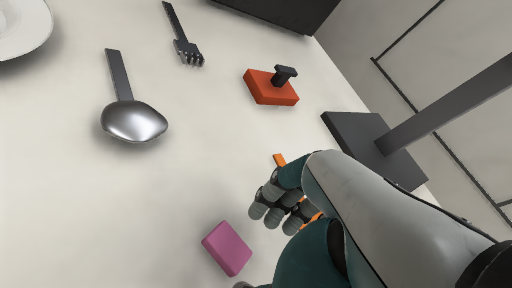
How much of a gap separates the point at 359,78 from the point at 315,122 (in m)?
1.97

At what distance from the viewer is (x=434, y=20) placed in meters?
1.71

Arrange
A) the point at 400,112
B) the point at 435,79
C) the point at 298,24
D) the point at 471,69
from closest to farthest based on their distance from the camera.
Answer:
the point at 298,24 < the point at 471,69 < the point at 435,79 < the point at 400,112

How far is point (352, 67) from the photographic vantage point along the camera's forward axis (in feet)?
7.15

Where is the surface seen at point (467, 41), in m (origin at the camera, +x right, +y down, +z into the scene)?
(1.424, -0.690, 1.587)

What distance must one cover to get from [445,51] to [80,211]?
2.22 m

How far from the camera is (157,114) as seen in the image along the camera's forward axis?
230 mm

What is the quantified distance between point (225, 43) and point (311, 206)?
1.119ft

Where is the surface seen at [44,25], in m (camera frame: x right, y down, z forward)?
(-0.197, -0.110, 0.219)

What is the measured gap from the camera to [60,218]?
163mm

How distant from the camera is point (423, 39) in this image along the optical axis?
1766 millimetres

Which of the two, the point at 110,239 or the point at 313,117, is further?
the point at 313,117

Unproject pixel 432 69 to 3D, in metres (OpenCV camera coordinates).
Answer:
(1.302, -0.550, 1.739)

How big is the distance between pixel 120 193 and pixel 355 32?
243.0 cm

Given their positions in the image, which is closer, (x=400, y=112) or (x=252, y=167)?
(x=252, y=167)

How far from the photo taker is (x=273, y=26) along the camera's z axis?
1.985 ft

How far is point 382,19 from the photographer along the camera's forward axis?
1.96 metres

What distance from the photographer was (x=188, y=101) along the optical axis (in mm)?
292

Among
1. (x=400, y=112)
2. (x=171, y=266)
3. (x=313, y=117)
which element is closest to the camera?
(x=171, y=266)

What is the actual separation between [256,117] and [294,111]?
10.0cm

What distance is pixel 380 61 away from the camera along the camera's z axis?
199.8 centimetres

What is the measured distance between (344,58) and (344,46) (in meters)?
0.11

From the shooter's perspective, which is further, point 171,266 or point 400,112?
point 400,112
